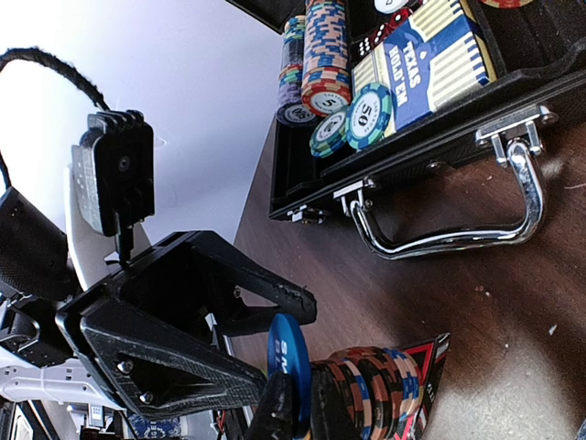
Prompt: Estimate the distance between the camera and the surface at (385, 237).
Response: 16.8 centimetres.

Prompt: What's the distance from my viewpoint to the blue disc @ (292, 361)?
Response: 8.8 centimetres.

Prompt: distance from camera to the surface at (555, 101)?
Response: 7.2 centimetres.

